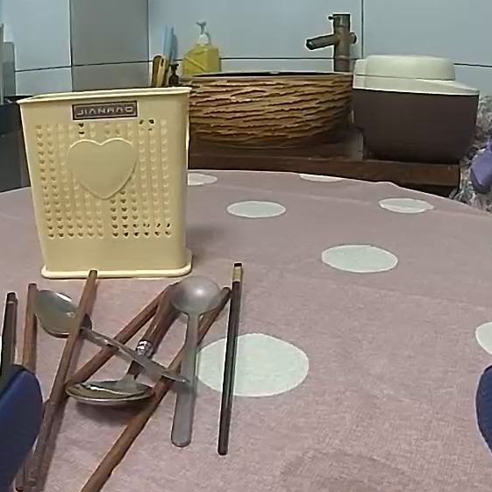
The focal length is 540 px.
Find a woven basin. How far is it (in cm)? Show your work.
Location: (231, 106)
Endpoints: (270, 73), (270, 145)
Apparent size = 145 − 73 = 72 px
True size ≈ 13.8 cm
Depth = focal length × true size ÷ apparent size = 540 × 13.8 ÷ 72 = 103.5 cm
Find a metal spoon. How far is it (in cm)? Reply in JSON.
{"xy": [197, 293], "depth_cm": 37.7}
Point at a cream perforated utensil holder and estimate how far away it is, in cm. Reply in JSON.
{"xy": [105, 154], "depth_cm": 41.7}
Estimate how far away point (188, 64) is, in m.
1.357
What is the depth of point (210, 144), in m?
1.090
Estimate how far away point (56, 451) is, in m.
0.234
